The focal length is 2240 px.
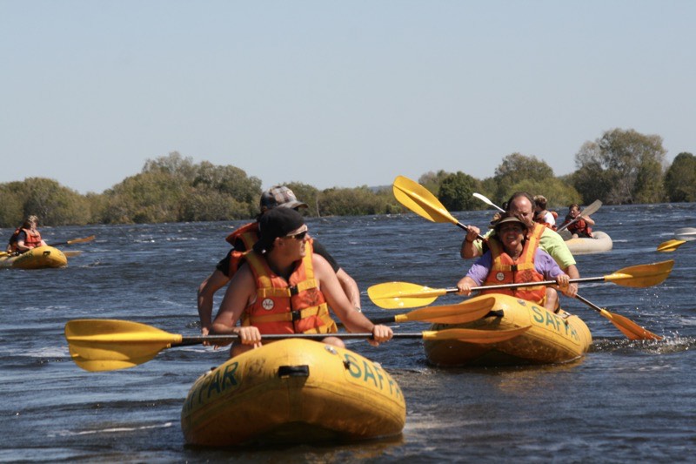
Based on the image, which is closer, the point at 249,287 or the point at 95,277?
the point at 249,287

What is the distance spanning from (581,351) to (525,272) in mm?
1141

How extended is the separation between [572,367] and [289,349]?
21.0 ft

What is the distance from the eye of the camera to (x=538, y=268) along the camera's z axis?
55.9 ft

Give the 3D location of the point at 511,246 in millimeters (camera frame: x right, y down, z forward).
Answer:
(1223, 111, 16798)

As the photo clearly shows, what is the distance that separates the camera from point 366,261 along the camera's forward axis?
47567mm

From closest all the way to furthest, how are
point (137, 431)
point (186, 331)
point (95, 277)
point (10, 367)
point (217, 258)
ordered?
point (137, 431) → point (10, 367) → point (186, 331) → point (95, 277) → point (217, 258)

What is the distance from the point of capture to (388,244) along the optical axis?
62.4 m

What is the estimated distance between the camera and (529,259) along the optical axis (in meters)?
16.9

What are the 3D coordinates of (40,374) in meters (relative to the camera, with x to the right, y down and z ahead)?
(-2.44, 1.13, 17.77)

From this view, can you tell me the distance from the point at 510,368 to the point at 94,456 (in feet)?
18.4

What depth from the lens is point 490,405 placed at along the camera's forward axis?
44.7ft

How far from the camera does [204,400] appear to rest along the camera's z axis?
11.1 m

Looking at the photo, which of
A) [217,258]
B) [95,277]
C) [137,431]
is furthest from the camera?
[217,258]

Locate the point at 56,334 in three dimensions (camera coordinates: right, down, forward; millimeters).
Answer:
(-3028, 1068, 23304)

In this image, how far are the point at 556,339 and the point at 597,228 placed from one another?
57.1m

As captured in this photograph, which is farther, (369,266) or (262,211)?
(369,266)

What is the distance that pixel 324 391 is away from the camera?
1049 centimetres

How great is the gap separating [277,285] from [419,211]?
30.7 feet

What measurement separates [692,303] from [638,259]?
14.3 meters

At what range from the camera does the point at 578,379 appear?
50.6 feet

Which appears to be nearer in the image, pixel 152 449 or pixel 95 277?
pixel 152 449

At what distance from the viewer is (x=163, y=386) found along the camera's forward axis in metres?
16.3
